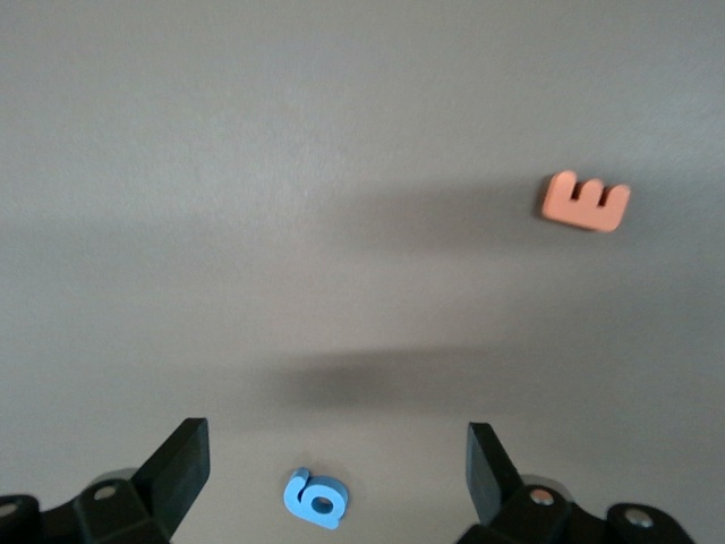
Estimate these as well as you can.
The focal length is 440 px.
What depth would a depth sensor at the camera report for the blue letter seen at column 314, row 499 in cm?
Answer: 23.0
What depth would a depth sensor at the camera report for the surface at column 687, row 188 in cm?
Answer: 19.2
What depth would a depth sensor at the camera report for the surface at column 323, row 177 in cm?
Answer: 20.3
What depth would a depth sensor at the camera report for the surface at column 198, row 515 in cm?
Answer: 24.3
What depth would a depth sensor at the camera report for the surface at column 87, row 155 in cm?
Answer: 20.9
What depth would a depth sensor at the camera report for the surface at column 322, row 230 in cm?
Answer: 20.8
